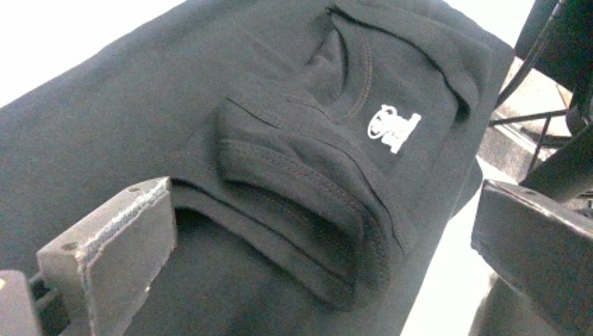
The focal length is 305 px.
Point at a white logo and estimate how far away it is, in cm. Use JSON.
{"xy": [395, 127], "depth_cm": 18.3}
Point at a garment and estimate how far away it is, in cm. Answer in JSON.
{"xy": [308, 203], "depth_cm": 12.9}
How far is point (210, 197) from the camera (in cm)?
13.3
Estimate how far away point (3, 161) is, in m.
0.139
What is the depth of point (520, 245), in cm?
7.2
